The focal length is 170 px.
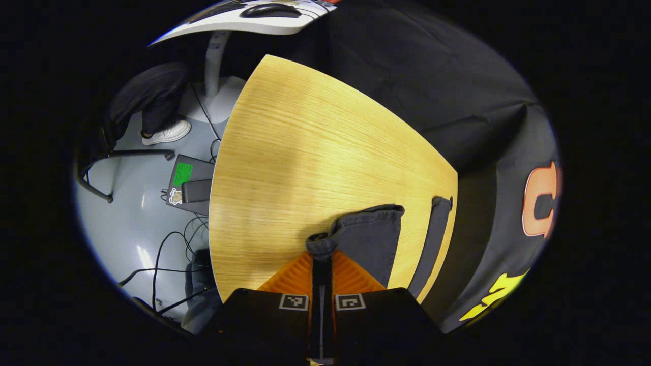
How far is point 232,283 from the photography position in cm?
10.3

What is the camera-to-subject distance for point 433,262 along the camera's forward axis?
1.213 ft

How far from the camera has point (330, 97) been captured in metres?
0.163

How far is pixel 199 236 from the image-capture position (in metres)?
0.545

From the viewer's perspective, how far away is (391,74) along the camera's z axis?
439 millimetres

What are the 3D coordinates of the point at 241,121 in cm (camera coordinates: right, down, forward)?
(-6.8, -6.1, 11.2)

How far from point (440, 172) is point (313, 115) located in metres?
0.409

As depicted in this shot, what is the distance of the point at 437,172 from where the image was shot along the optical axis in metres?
0.353

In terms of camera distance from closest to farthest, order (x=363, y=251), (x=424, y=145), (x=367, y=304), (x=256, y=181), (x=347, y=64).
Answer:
1. (x=367, y=304)
2. (x=256, y=181)
3. (x=363, y=251)
4. (x=424, y=145)
5. (x=347, y=64)

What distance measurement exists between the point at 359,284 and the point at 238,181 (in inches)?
4.72

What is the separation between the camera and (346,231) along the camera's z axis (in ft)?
0.535

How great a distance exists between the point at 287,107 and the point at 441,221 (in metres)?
0.475

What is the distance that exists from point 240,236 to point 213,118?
2.538ft

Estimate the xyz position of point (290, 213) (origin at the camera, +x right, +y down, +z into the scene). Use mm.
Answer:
(-29, 27, 137)

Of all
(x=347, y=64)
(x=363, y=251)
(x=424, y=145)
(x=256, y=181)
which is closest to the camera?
(x=256, y=181)

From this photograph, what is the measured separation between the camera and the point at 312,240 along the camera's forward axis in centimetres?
14.1

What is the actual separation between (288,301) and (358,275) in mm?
55

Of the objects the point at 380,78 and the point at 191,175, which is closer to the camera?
the point at 191,175

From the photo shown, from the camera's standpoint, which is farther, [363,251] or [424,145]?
[424,145]

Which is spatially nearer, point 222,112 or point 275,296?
point 275,296

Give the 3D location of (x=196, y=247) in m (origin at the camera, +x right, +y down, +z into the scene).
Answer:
(-0.584, 0.321, 0.527)

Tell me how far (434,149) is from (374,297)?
0.428m

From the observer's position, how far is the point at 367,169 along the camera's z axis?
0.633 feet
